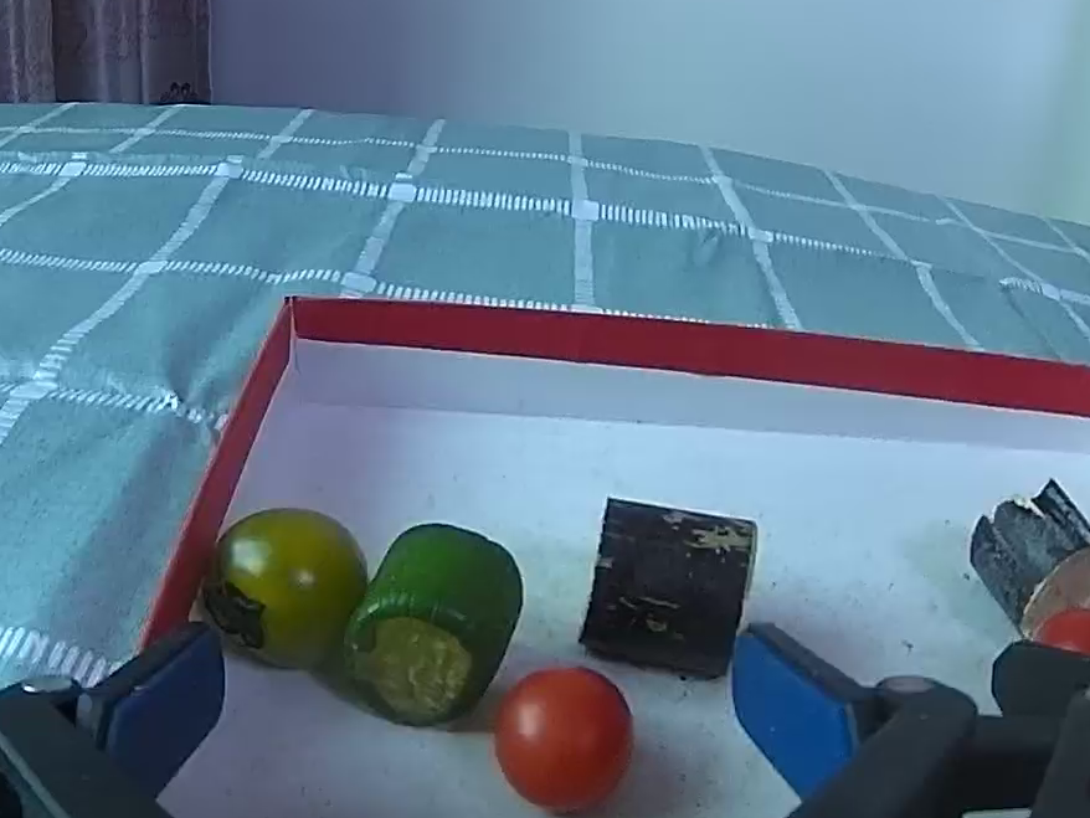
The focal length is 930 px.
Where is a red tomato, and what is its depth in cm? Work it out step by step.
Location: (565, 720)
Edge pixels: (494, 743), (632, 736)
Size in the image = √((632 - 494)² + (743 - 736)²) = 138 px
Real size ≈ 2.6 cm
Distance = focal length × real size / size in the image = 930 × 2.6 / 138 = 17.5 cm
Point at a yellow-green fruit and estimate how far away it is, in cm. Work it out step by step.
Location: (289, 575)
Edge pixels: (249, 653), (316, 513)
Size in the image = √((316 - 249)² + (653 - 513)²) = 155 px
Real size ≈ 3.2 cm
Distance = focal length × real size / size in the image = 930 × 3.2 / 155 = 19.2 cm
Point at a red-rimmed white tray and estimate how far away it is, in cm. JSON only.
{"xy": [503, 423], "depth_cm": 28.4}
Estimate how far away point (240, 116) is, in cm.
57.4
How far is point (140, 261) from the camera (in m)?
0.366
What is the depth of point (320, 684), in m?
0.191
